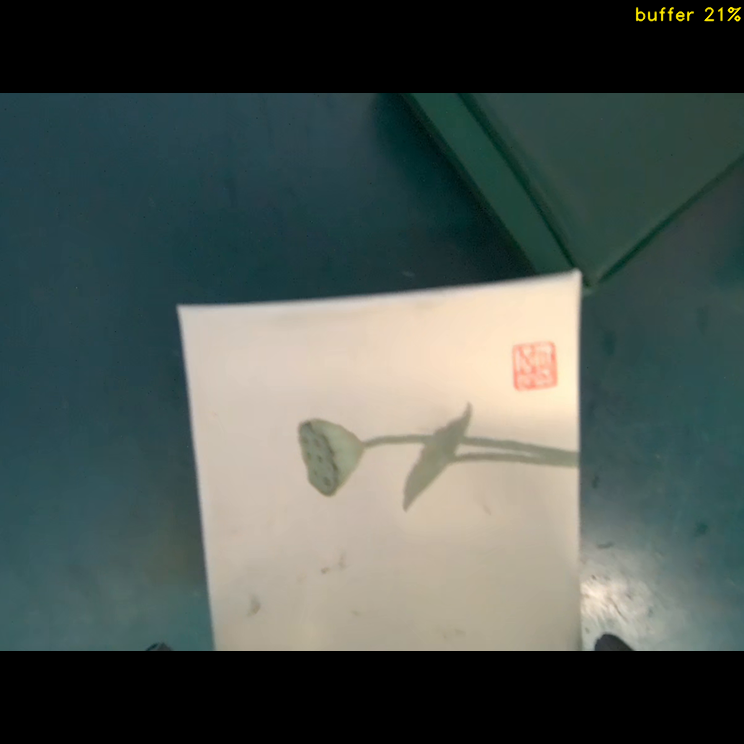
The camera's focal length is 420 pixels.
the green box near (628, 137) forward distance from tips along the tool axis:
3.4 centimetres
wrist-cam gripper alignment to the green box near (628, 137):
Right by 5.0 centimetres, up by 9.5 centimetres
